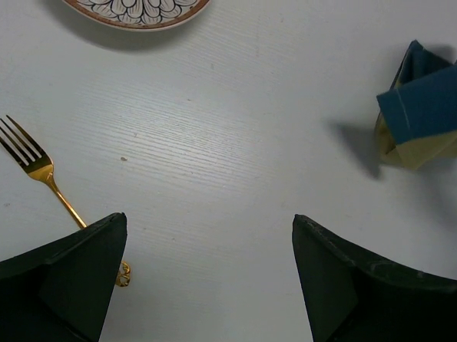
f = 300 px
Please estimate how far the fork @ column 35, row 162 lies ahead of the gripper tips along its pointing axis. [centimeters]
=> 12.8 centimeters.
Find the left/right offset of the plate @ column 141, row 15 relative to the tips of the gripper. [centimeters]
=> Left: 8.0 centimeters.
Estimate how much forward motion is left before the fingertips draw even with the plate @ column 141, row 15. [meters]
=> 0.269 meters.
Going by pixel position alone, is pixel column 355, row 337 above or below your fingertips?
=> Below.
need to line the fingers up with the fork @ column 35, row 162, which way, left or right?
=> Left.
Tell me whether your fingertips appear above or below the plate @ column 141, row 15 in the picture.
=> Below.
